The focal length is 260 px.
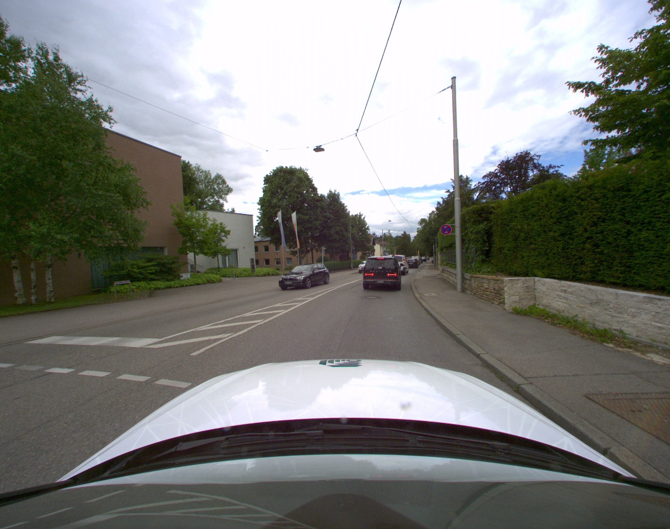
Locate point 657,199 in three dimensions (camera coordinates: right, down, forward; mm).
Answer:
(5116, -1012, 4036)

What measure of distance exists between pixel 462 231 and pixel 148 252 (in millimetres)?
18820

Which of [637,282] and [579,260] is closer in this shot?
[637,282]

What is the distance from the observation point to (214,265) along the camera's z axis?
28749 millimetres

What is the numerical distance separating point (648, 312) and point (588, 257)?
168 cm

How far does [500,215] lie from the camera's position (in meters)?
8.39

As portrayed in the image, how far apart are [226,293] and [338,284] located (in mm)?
6412

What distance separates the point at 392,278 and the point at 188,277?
1485 cm

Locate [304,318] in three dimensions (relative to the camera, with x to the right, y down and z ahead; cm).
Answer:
(-80, 142, 688)

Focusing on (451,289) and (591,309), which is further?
(451,289)

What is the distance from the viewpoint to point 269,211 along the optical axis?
30607 millimetres

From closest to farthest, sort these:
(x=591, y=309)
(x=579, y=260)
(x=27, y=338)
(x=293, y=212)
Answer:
(x=591, y=309) → (x=579, y=260) → (x=27, y=338) → (x=293, y=212)

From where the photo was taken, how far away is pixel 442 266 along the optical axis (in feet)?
51.5

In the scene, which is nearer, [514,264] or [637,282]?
[637,282]

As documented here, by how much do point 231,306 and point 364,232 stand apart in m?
42.4

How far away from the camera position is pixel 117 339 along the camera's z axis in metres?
5.50

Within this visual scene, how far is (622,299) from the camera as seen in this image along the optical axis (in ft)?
14.3

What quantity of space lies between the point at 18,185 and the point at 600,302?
16314 mm

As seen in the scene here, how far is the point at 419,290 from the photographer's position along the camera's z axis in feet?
38.1

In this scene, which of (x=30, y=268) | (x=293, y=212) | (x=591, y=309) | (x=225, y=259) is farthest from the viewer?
(x=293, y=212)

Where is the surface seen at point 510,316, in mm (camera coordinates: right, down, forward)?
(4201, 1218, 6123)

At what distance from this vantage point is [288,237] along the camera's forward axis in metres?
36.1

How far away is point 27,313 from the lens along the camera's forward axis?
8.98 m
